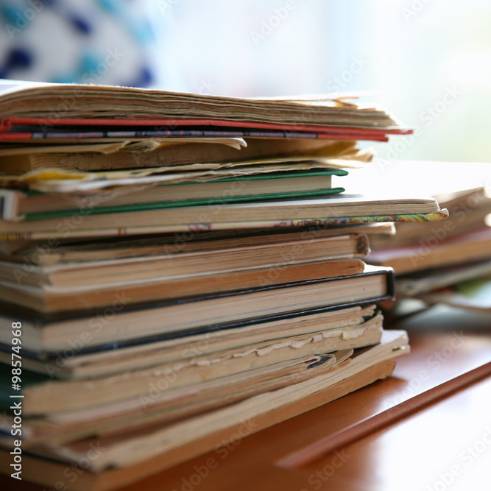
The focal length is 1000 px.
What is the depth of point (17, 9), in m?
0.633
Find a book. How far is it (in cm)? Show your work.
Pixel: (188, 342)
Edge pixels: (0, 360), (377, 313)
Apparent size = sqrt((377 - 0)^2 + (360 - 313)^2) = 380 px
Actual size: about 18.2 cm
Distance = focal length * actual size / apparent size = 1000 * 18.2 / 380 = 47.9 cm
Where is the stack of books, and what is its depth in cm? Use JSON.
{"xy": [483, 245], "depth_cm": 68.5}
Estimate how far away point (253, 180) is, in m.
0.510
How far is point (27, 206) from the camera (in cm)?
45.4
